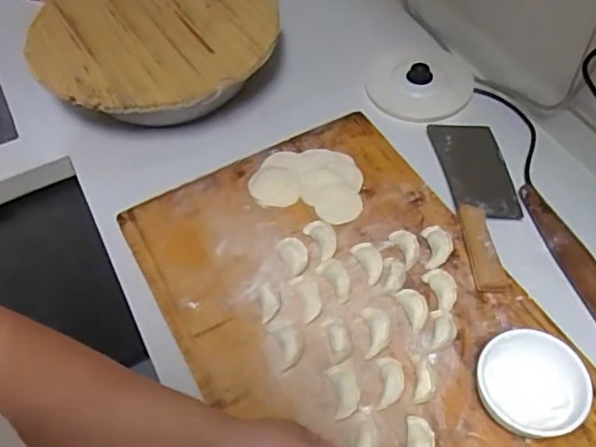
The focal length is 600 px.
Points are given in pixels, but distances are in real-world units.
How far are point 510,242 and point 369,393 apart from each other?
262mm

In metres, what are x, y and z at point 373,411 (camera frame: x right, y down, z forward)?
(0.073, 0.180, 0.571)

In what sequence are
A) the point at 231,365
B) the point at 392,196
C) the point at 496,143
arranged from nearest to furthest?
the point at 231,365
the point at 392,196
the point at 496,143

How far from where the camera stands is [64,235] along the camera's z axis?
2.861ft

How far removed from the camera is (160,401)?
0.400m

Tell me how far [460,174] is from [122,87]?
1.430ft

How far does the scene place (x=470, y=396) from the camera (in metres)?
0.581

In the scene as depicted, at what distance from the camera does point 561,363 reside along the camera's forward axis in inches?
21.65

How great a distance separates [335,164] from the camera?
0.756 m

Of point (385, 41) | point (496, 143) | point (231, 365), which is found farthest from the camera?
point (385, 41)

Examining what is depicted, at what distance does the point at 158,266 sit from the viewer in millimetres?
694

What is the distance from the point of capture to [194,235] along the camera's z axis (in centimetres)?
71.2

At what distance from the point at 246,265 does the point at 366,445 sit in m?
0.244

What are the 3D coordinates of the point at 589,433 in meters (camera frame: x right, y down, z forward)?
(0.272, 0.196, 0.557)

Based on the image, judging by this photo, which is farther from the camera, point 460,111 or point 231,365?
point 460,111

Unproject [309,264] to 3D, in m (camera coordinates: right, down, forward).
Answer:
(0.013, 0.046, 0.675)

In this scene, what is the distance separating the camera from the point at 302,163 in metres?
0.760

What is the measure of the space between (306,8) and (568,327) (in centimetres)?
76.1

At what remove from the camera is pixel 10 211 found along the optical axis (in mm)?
852

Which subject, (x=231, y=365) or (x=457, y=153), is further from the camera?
(x=457, y=153)

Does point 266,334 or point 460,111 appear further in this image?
point 460,111

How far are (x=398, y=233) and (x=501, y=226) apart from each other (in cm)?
13.5

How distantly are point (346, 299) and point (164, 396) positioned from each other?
282 millimetres
